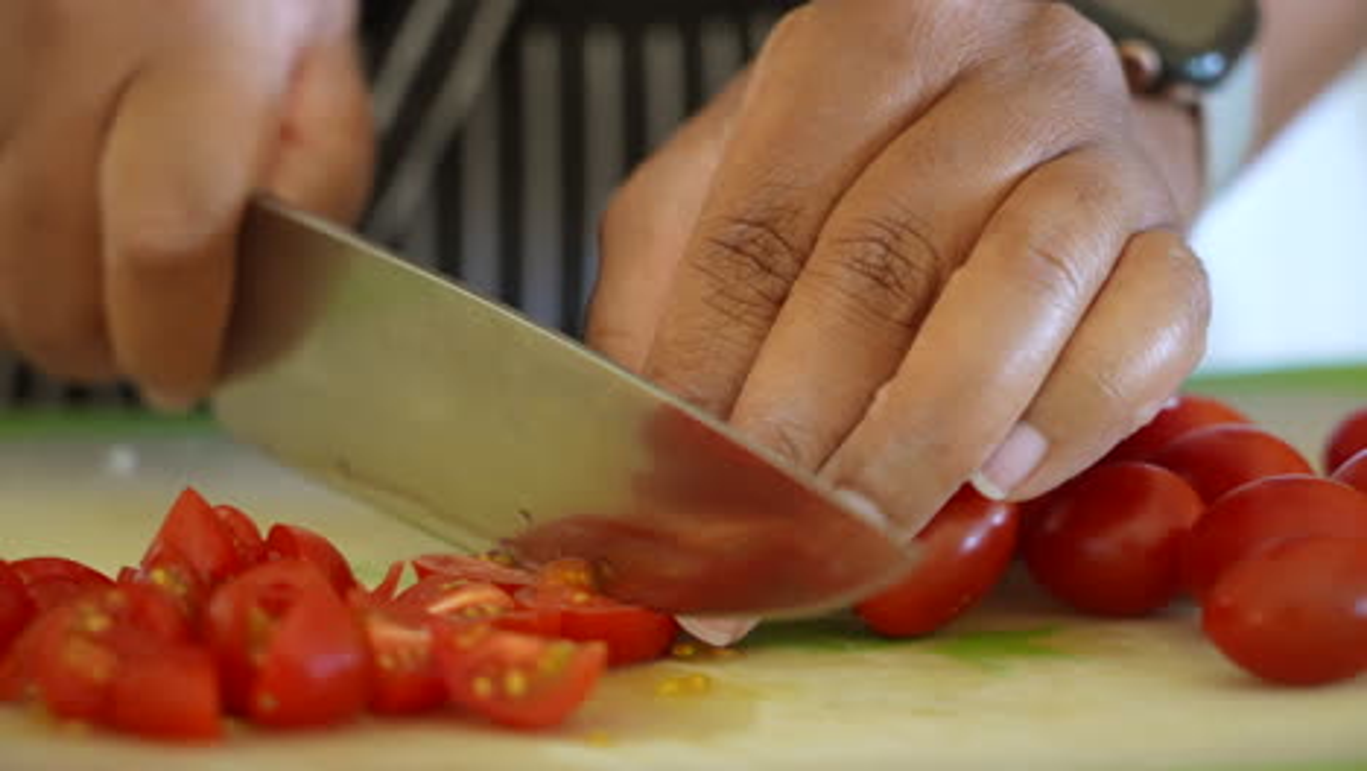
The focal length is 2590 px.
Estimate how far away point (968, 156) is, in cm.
46.4
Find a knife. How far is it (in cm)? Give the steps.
Location: (521, 436)
Edge pixels: (235, 308), (871, 588)
Size in the image = √((871 - 235)² + (588 - 308)²) = 695 px
Physical size ≈ 13.0 cm
Depth = focal length · physical size / size in the image = 2590 · 13.0 / 695 = 48.4 cm
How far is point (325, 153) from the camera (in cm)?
62.5
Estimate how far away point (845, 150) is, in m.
0.476
